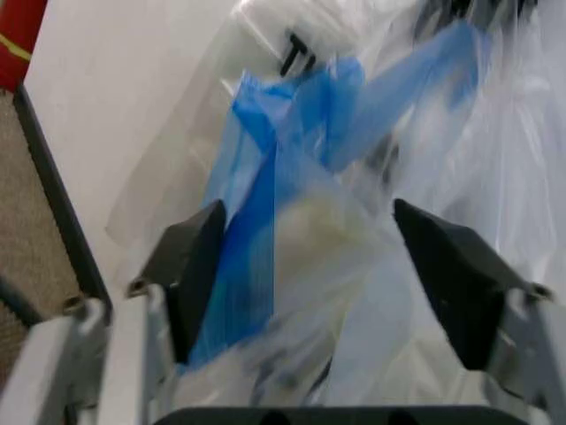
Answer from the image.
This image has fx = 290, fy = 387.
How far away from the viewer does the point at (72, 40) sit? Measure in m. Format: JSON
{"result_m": 0.654}

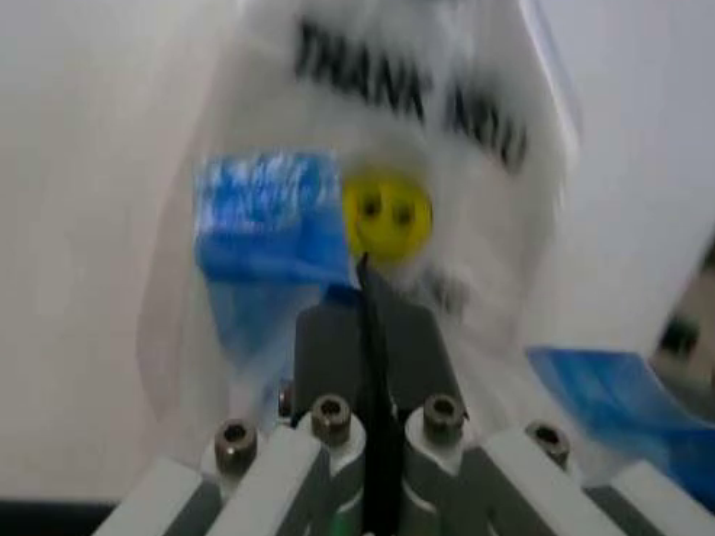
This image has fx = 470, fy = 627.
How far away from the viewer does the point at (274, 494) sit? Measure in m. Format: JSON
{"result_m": 0.069}

